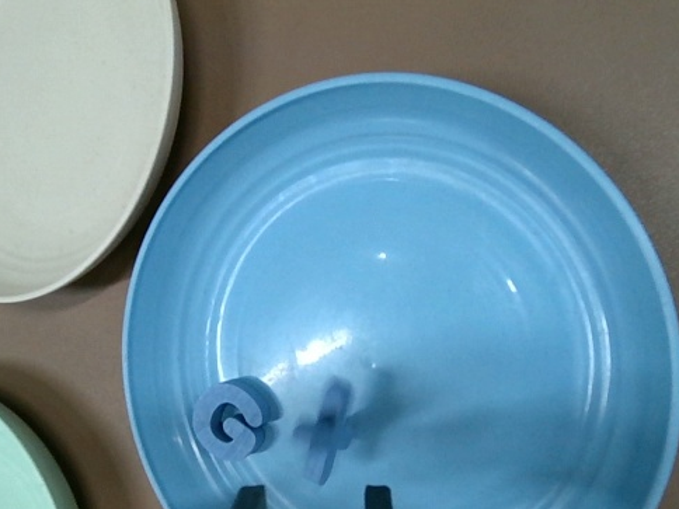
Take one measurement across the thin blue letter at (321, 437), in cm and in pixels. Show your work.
Physical size ≈ 3.3 cm
Endpoints: (305, 464), (351, 391)
Apparent size = √((351 − 305)² + (464 − 391)²) = 86 px
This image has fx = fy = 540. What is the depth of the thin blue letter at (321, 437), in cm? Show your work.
Depth = focal length × physical size ÷ apparent size = 540 × 3.3 ÷ 86 = 20.7 cm
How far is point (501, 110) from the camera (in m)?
0.163
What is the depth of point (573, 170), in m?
0.160
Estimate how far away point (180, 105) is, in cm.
23.7
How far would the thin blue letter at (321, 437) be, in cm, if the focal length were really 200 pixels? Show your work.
Depth = focal length × physical size ÷ apparent size = 200 × 3.3 ÷ 86 = 7.7 cm
